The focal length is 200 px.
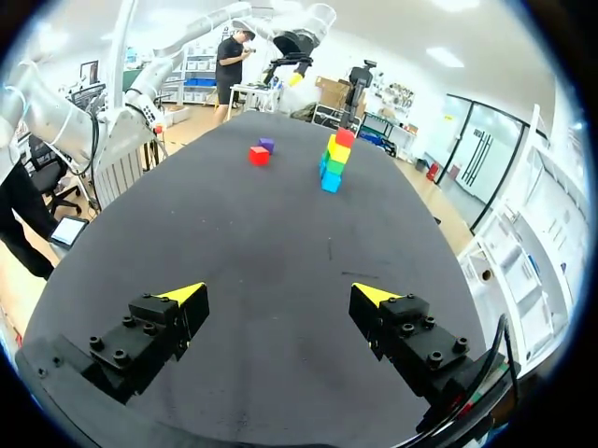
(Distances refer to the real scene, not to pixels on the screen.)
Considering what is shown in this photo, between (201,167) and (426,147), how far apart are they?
5.127 m

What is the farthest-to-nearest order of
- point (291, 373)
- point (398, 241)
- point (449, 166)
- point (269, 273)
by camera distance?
1. point (449, 166)
2. point (398, 241)
3. point (269, 273)
4. point (291, 373)

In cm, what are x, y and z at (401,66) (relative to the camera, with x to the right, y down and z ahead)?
(249.9, -331.1, 280.3)

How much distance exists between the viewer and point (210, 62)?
10.801 ft

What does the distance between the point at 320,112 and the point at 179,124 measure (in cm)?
259.5

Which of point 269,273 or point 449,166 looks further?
point 449,166

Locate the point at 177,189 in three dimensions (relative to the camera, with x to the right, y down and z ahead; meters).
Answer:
(-0.179, -0.047, 0.287)

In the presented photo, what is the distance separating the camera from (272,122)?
69.3 cm

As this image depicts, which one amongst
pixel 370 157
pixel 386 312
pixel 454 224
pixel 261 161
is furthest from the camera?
pixel 454 224

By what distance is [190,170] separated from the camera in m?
0.337

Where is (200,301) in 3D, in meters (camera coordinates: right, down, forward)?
(-0.044, 0.043, 0.088)

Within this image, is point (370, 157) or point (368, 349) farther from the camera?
point (370, 157)

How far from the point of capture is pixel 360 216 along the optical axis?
1.127ft

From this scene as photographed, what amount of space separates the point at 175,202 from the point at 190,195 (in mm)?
28

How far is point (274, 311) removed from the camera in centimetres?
18.1

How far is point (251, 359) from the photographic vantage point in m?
0.138

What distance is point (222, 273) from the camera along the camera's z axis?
19.9 cm

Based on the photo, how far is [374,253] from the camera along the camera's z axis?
276 mm

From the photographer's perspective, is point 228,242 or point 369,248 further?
point 369,248

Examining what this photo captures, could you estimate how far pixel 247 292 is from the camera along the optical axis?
18.9 centimetres

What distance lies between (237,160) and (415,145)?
4.854 metres

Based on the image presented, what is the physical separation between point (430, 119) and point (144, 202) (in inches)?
205.55

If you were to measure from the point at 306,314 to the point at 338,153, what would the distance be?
29.1 centimetres
